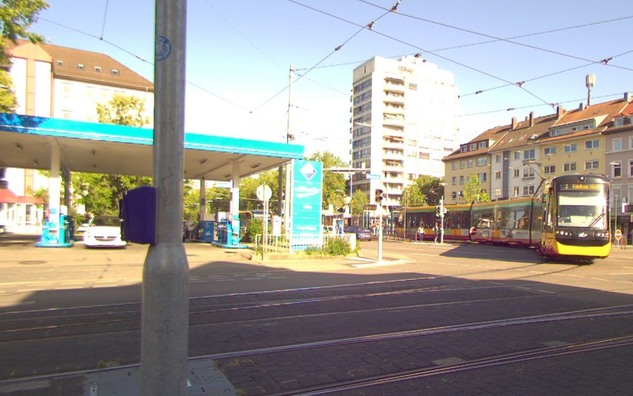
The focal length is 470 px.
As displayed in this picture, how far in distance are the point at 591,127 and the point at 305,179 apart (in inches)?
2221

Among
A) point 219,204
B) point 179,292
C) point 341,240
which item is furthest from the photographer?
point 219,204

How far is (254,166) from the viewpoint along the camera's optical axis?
30.9m

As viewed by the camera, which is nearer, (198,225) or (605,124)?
(198,225)

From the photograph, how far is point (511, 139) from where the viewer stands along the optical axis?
7513 centimetres

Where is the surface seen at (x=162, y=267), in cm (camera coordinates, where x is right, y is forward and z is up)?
(-463, 1488, -205)

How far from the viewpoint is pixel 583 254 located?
1900 centimetres

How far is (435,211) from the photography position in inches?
1566

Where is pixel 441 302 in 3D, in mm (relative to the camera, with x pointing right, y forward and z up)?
(2163, 7843, -1725)

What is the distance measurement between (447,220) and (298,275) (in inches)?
1259

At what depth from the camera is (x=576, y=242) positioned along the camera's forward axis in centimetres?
1684

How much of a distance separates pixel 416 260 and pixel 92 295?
1203 centimetres

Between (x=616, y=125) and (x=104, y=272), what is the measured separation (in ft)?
209

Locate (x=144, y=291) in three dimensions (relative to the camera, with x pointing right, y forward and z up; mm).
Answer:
(-3291, 9465, -1748)

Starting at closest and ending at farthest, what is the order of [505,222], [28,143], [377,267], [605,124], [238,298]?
[238,298], [377,267], [28,143], [505,222], [605,124]

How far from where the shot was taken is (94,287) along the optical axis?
10143mm

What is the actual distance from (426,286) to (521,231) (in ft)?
74.5

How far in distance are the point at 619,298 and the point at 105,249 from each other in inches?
709

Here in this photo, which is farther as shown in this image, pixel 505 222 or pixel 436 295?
pixel 505 222

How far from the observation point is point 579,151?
62.9 meters

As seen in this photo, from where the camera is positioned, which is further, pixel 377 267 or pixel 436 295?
pixel 377 267

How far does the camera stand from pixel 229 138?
2316 centimetres

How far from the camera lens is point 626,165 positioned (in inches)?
2233
